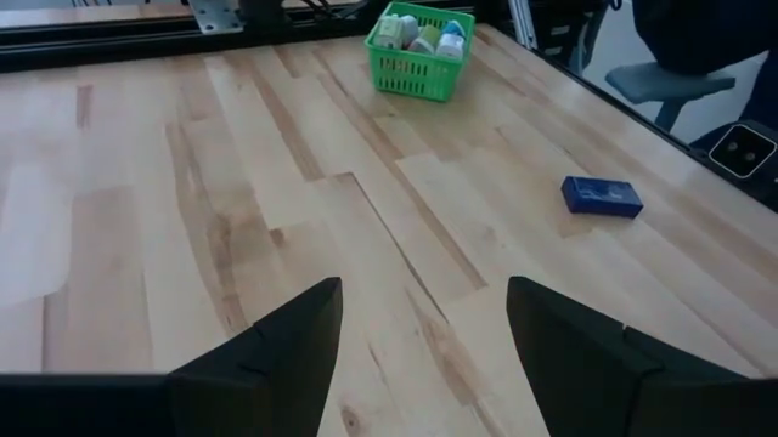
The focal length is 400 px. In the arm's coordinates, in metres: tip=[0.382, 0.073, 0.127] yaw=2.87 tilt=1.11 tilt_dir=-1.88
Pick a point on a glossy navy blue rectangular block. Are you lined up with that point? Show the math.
Glossy navy blue rectangular block: pixel (596, 196)
Spot straight below the gripper: below the image
Error right in the image ≈ 0.179 m
Error up in the image ≈ 0.193 m
Image right, in the arm's axes = (cos(yaw), sin(yaw)) = (cos(2.87), sin(2.87)) = (-0.963, 0.268)
Image up, in the arm's axes = (-sin(yaw), cos(yaw)) = (-0.268, -0.963)
Move = error right × image right + error up × image up = 0.179 × (-0.963, 0.268) + 0.193 × (-0.268, -0.963) = (-0.224, -0.138) m
New position = tip + move = (0.382, 0.073) + (-0.224, -0.138) = (0.158, -0.065) m
Length of the move = √((-0.224)² + (-0.138)²) = 0.263 m
Lined up (within 0.02 m)? 0.263 ≥ 0.02, so no
